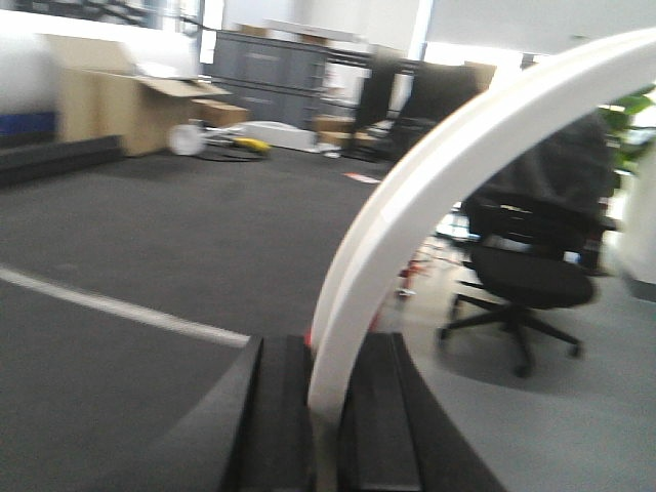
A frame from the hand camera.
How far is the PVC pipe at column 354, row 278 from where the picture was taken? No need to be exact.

9 centimeters.

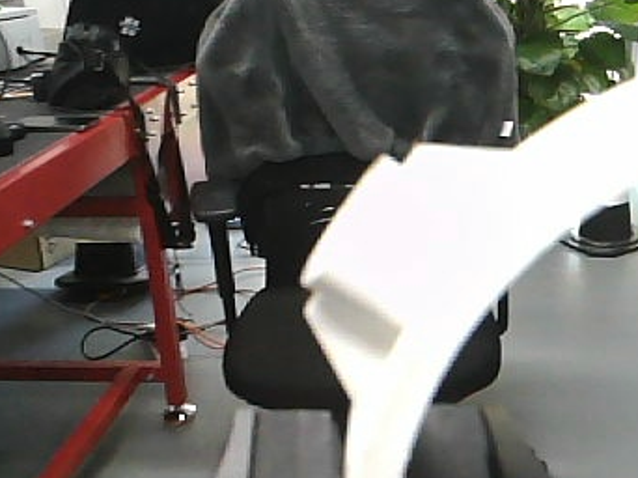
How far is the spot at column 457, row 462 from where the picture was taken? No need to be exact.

9 centimeters.

